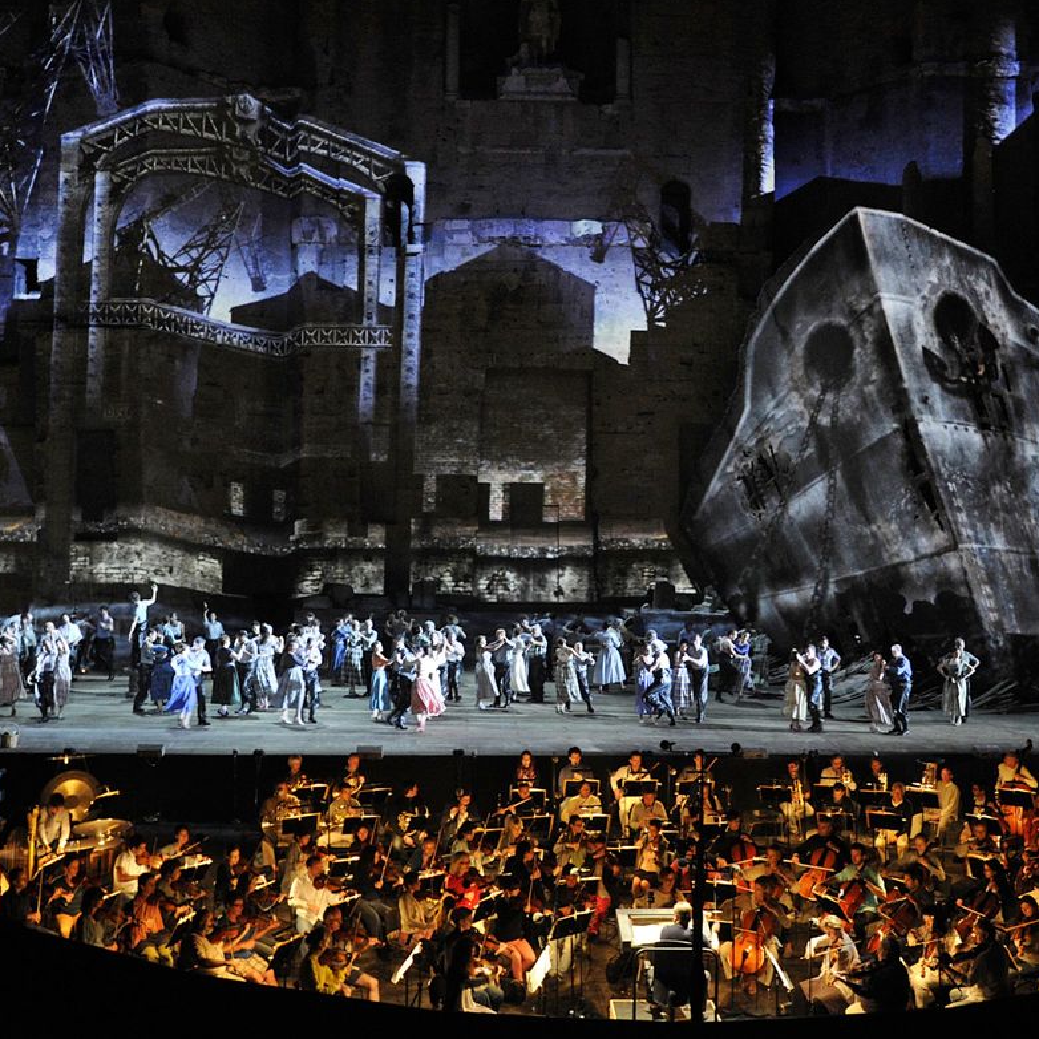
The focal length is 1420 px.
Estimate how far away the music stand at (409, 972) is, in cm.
757.4
